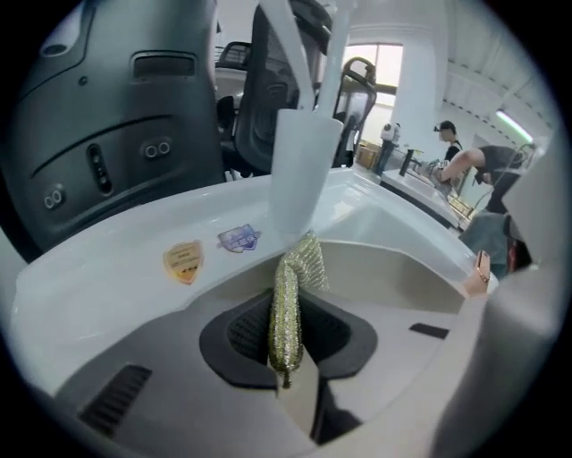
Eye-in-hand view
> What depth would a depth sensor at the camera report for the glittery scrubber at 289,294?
8.7 cm.
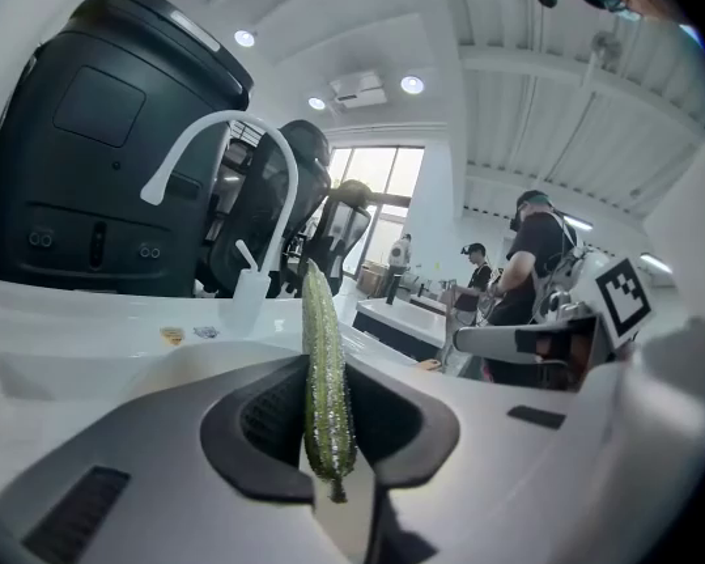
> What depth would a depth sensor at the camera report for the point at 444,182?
427.2 cm.
